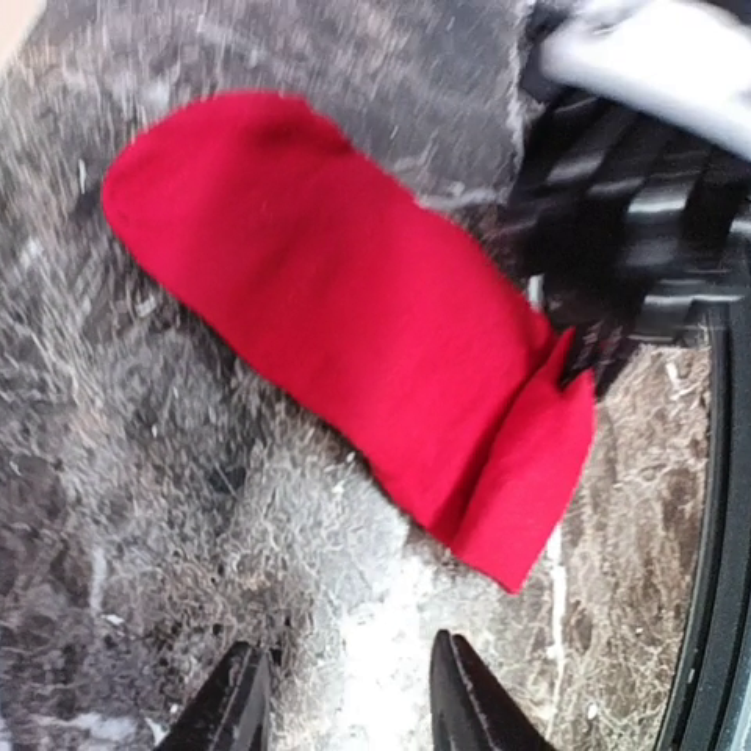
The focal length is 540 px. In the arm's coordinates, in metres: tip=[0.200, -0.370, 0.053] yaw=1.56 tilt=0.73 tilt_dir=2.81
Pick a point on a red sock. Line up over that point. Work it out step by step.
Red sock: at (359, 301)
Where the gripper would land: (301, 617)
Offset right in the image ≈ 0.012 m
Offset up in the image ≈ 0.083 m
Image right, in the arm's axes = (cos(yaw), sin(yaw)) = (cos(1.56), sin(1.56)) = (0.011, 1.000)
Image up, in the arm's axes = (-sin(yaw), cos(yaw)) = (-1.000, 0.011)
Move = offset right × image right + offset up × image up = 0.012 × (0.011, 1.000) + 0.083 × (-1.000, 0.011) = (-0.083, 0.013) m
Goal = tip + move = (0.200, -0.370) + (-0.083, 0.013) = (0.117, -0.357) m
Distance to move = √((-0.083)² + 0.013²) = 0.084 m
Lined up already (within 0.02 m)? 0.084 ≥ 0.02, so no
